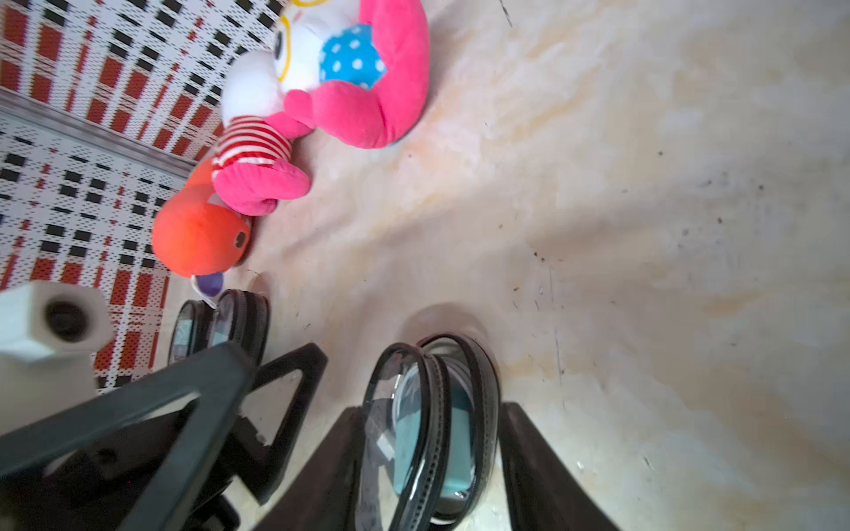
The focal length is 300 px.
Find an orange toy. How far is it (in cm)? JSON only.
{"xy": [202, 235], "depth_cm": 34.6}
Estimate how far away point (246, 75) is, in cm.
34.4
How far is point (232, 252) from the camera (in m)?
0.380
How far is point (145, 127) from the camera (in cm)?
64.4
